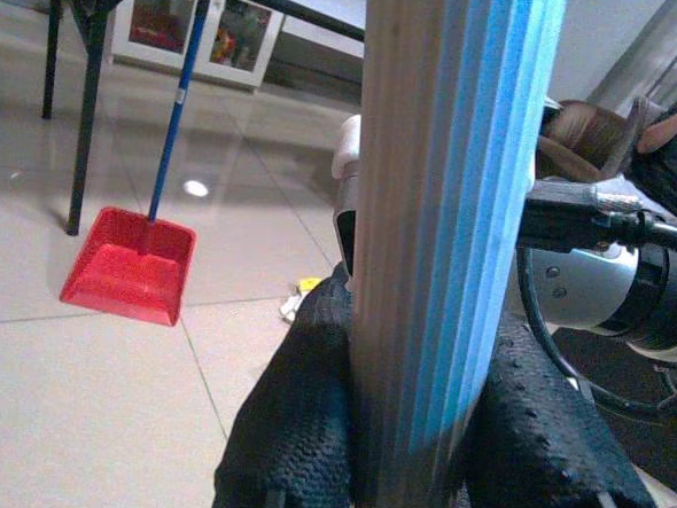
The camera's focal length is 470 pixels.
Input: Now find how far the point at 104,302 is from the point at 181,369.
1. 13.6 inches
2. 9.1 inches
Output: 2. 9.1 inches
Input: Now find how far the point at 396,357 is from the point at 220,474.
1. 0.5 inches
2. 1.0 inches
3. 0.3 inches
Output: 2. 1.0 inches
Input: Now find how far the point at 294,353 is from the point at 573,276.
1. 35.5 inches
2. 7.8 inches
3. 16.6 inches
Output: 2. 7.8 inches
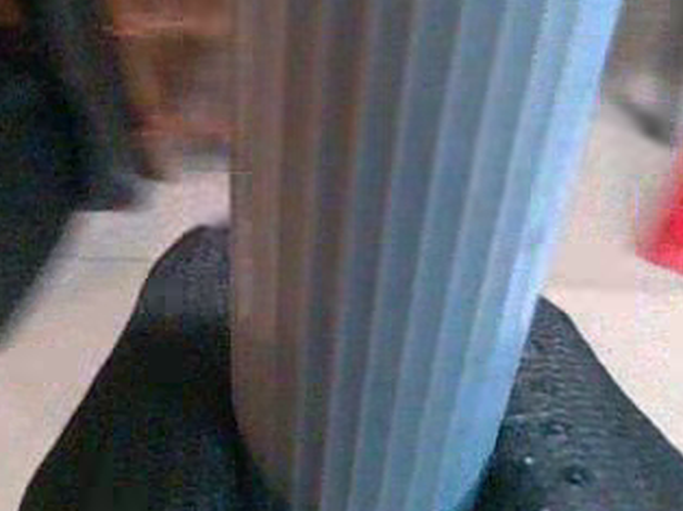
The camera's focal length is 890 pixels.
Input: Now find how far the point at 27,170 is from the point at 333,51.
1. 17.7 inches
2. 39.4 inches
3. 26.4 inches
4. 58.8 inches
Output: 2. 39.4 inches
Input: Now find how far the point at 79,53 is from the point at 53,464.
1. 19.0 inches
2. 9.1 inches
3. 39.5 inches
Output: 3. 39.5 inches
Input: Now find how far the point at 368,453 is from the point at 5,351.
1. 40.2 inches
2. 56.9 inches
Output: 1. 40.2 inches
